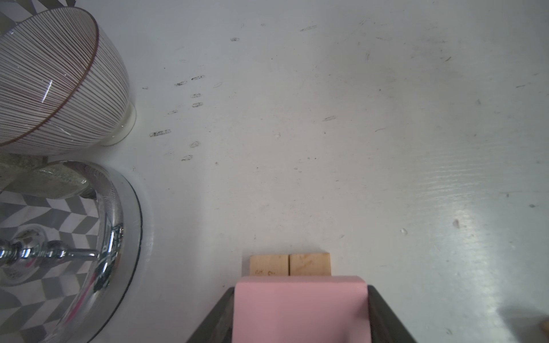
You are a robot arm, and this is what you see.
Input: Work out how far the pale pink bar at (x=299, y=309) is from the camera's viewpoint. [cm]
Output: 8 cm.
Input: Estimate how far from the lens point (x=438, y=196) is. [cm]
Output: 13 cm.
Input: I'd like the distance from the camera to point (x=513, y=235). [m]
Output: 0.12 m.
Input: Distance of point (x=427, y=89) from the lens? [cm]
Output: 15 cm.
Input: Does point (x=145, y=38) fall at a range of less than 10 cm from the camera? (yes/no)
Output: No.
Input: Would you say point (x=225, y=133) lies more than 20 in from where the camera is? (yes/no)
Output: No.
